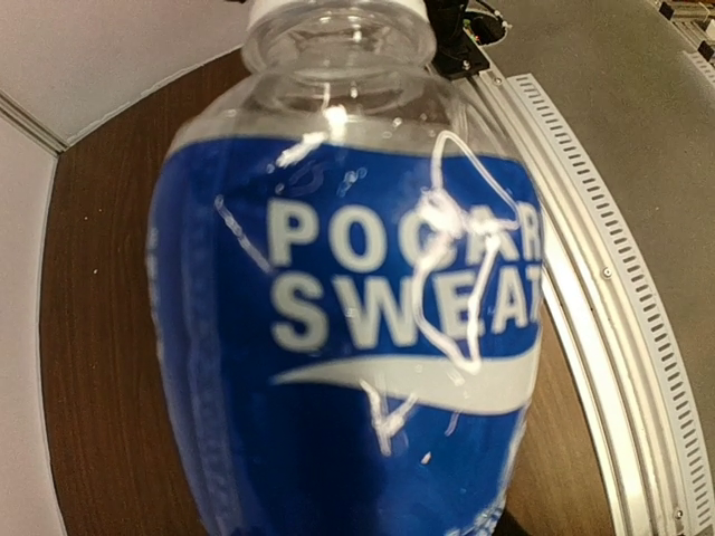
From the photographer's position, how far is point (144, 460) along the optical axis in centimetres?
36.0

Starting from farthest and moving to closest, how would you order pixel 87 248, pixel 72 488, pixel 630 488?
pixel 87 248
pixel 72 488
pixel 630 488

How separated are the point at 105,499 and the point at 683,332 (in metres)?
0.719

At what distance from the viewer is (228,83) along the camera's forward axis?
513 millimetres

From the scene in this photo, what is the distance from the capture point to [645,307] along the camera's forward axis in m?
0.316

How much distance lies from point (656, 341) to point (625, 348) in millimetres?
41

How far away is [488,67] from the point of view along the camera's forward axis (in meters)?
0.432

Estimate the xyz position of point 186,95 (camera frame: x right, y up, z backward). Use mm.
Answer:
(-302, 306, -527)

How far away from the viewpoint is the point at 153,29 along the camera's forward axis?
478 mm

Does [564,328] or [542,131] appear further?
[542,131]

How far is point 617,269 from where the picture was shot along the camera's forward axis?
0.334m

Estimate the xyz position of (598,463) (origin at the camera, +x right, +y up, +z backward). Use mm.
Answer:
(222, -178, -285)

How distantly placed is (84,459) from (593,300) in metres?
0.655

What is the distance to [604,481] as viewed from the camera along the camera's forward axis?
0.277 metres

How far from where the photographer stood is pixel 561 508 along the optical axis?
279mm

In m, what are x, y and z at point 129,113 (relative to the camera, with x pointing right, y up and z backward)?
(-0.439, 0.306, -0.553)

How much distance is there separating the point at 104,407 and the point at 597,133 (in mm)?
715

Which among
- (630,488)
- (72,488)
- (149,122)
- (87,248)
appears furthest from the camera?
(149,122)

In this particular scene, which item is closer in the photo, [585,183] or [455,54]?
[585,183]

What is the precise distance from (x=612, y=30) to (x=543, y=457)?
2.051 feet

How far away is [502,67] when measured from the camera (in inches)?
17.02

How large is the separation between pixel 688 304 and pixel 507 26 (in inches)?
17.93

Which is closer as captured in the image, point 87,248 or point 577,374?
point 577,374
